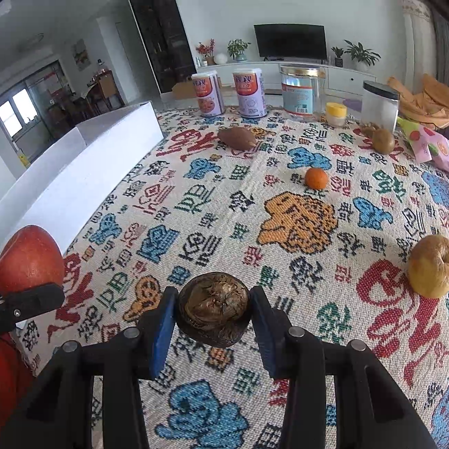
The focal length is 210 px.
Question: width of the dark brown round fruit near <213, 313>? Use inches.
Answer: 1.5 in.

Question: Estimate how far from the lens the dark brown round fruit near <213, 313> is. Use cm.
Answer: 9.5 cm.

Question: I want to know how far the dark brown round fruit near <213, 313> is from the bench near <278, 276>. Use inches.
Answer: 4.7 in.

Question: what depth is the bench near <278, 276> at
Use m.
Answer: 0.195 m.

